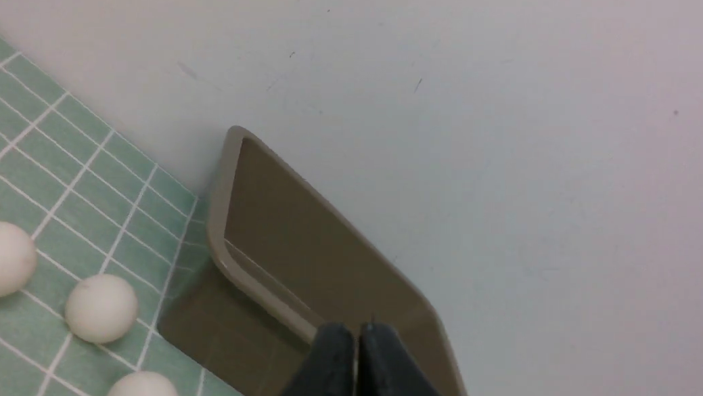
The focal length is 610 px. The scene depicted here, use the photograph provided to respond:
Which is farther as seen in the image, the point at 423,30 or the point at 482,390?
the point at 482,390

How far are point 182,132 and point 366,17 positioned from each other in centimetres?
19.0

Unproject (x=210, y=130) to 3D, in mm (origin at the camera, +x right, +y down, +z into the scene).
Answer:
(-127, -60, 547)

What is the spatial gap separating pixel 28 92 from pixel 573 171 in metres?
0.49

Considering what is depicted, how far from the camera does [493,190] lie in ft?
1.99

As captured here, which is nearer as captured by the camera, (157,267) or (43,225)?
(43,225)

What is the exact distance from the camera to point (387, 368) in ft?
0.31

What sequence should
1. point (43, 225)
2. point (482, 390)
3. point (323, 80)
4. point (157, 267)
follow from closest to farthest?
point (43, 225), point (157, 267), point (323, 80), point (482, 390)

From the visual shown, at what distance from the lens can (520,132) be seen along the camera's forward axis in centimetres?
57.9

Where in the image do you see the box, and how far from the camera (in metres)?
[218, 221], 0.382 metres

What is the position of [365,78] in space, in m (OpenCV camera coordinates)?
(0.012, -0.105, 0.540)

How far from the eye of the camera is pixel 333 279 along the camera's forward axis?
0.61 m

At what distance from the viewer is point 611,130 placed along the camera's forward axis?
0.58 metres

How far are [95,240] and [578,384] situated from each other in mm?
603

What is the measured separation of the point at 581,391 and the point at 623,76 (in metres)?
0.41

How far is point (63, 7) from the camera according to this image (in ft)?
1.59

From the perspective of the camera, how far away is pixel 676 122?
1.923 feet

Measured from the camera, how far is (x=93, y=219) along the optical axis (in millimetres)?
427
